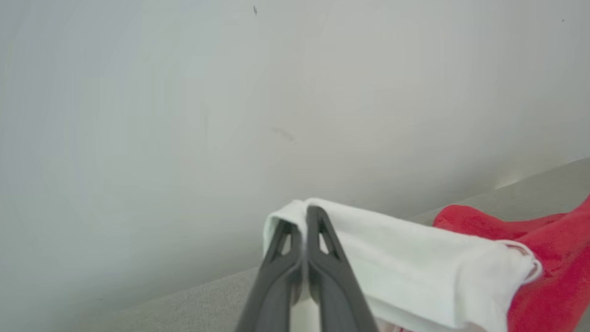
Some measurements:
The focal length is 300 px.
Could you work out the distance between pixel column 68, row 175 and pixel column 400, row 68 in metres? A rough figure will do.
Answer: roughly 0.45 meters
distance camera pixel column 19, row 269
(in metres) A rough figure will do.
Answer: roughly 0.42 meters
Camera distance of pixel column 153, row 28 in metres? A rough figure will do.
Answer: roughly 0.31 meters
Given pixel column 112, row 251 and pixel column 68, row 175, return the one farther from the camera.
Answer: pixel column 112, row 251
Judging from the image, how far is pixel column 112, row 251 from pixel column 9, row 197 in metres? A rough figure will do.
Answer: roughly 0.15 meters
